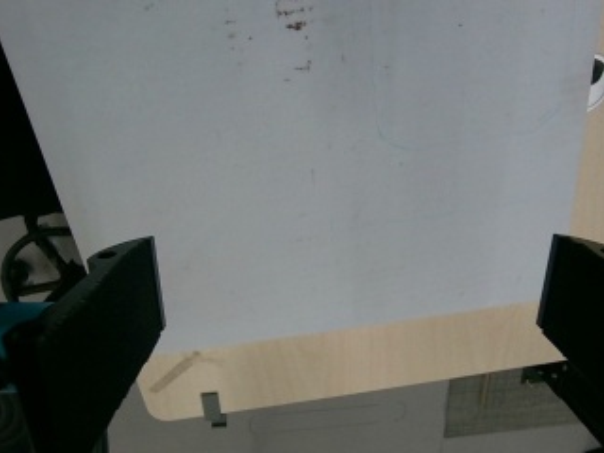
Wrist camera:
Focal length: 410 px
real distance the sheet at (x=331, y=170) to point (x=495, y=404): 1.402 metres.
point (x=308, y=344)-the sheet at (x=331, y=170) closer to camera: The sheet at (x=331, y=170).
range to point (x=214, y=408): 0.516 metres.
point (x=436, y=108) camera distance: 0.374 metres.
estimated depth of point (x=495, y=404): 1.429 metres.
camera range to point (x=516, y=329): 0.503 metres.
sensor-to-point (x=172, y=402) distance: 0.508 metres.
